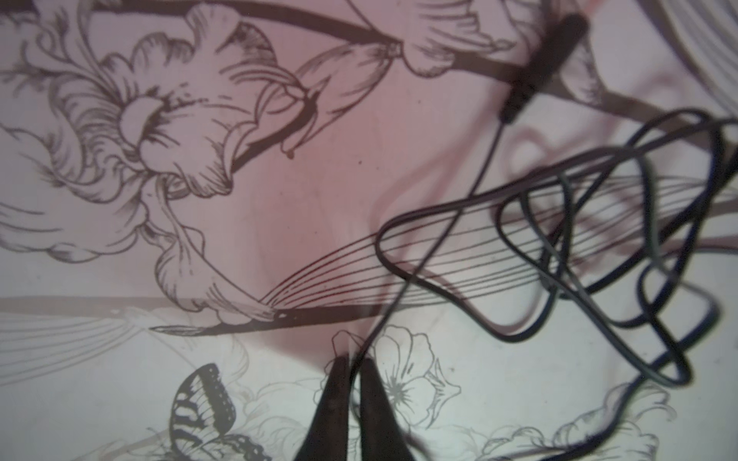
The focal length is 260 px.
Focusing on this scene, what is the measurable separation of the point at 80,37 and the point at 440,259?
0.111 metres

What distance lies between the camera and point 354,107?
7.1 cm

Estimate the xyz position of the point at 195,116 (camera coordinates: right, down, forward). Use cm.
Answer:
(-4.2, -2.7, 6.9)

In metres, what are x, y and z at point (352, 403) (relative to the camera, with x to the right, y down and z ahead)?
(-0.001, 0.064, 0.099)

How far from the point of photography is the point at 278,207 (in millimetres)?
77

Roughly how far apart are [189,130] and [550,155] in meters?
0.103

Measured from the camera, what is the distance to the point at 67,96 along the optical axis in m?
0.066

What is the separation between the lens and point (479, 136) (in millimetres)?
75

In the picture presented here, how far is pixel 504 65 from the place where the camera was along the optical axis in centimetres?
7.0

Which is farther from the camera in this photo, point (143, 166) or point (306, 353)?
point (306, 353)

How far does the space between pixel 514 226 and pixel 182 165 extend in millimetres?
101

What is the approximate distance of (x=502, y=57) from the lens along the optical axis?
69 millimetres

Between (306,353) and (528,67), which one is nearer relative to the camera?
(528,67)

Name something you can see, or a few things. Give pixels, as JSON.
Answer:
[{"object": "thin black cord", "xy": [489, 159]}]

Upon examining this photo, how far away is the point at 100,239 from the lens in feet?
0.251

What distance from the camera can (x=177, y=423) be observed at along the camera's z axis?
0.098 metres
